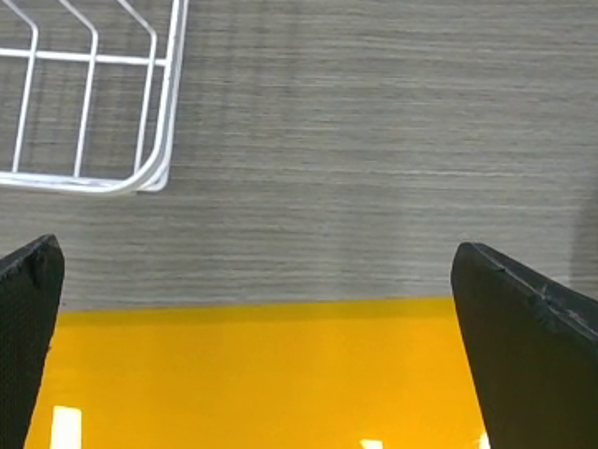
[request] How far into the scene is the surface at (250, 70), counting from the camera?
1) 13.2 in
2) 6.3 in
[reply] 1
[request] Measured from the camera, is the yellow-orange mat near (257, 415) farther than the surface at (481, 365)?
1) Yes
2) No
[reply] 1
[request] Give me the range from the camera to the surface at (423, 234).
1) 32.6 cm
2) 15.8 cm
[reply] 1
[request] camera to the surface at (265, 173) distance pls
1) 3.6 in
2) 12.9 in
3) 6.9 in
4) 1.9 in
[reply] 2
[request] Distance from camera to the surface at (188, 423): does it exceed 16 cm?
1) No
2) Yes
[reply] 2
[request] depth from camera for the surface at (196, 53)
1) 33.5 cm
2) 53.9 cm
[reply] 1
